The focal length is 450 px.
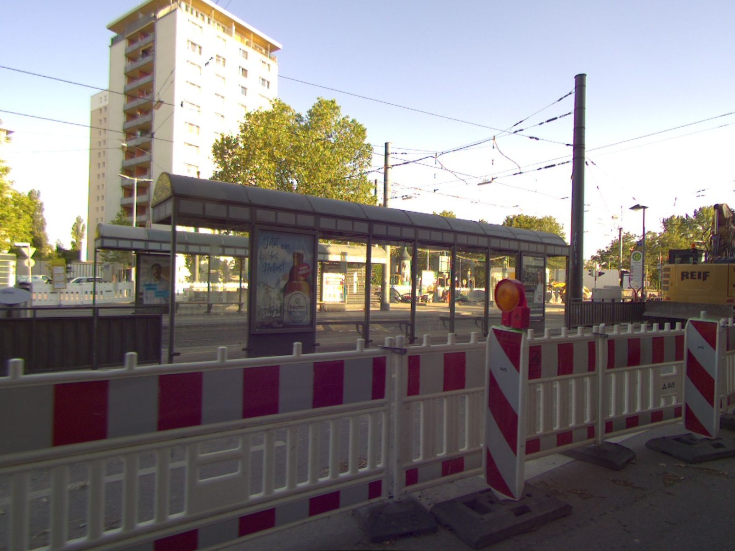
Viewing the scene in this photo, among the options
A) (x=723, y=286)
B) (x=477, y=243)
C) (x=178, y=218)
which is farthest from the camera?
(x=723, y=286)

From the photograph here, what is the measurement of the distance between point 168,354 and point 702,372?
276 inches

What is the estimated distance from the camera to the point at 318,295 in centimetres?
2107

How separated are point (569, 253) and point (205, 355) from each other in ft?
40.2

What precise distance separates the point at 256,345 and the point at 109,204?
243ft

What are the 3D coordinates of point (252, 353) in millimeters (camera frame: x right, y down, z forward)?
(-2043, 1336, 8044)

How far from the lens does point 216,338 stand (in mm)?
11709

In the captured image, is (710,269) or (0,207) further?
(0,207)

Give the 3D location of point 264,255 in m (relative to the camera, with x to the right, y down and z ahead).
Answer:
(-1.86, -0.34, 8.20)

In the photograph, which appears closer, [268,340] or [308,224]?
[268,340]

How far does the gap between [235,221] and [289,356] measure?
2.62 meters

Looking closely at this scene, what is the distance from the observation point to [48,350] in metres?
6.26

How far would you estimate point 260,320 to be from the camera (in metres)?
8.10

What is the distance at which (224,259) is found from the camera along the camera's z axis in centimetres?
1845

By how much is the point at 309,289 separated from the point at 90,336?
3.67m

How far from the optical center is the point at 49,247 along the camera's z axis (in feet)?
232

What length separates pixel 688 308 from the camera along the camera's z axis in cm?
1516

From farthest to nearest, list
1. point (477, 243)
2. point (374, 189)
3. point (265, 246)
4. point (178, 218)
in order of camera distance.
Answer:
point (374, 189) → point (477, 243) → point (265, 246) → point (178, 218)

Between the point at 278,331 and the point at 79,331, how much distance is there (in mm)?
3112

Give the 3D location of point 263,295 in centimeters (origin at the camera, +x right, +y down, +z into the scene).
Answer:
(-186, 34, 813)

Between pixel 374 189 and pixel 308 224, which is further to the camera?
pixel 374 189

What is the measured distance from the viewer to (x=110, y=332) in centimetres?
676

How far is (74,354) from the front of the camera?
6.46 meters
